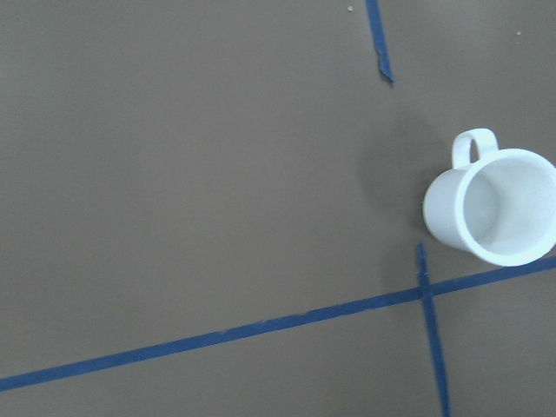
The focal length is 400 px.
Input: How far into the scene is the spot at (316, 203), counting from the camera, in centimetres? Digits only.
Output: 33.3
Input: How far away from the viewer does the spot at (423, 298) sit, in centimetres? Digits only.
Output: 33.4
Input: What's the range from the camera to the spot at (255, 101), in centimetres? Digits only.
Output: 33.3
